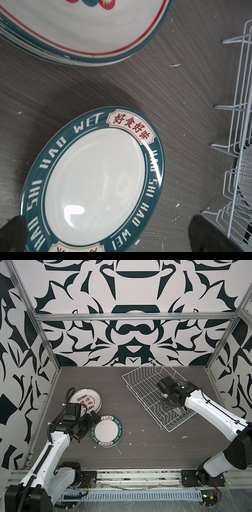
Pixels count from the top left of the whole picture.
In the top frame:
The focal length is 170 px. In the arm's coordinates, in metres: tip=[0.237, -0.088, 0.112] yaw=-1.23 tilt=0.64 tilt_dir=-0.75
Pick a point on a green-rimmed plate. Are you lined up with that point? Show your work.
Green-rimmed plate: pixel (94, 184)
Spot straight below the gripper: (59, 175)
Gap right in the image ≈ 0.037 m
Gap up in the image ≈ -0.021 m
Image right, in the arm's axes = (cos(yaw), sin(yaw)) = (cos(-1.23), sin(-1.23)) = (0.334, -0.942)
Image up, in the arm's axes = (-sin(yaw), cos(yaw)) = (0.942, 0.334)
Move = gap right × image right + gap up × image up = 0.037 × (0.334, -0.942) + (-0.021) × (0.942, 0.334) = (-0.007, -0.042) m
Goal = tip + move = (0.237, -0.088) + (-0.007, -0.042) = (0.230, -0.130) m
Length of the move = √((-0.007)² + (-0.042)²) = 0.043 m
Lined up (within 0.02 m)? 0.043 ≥ 0.02, so no
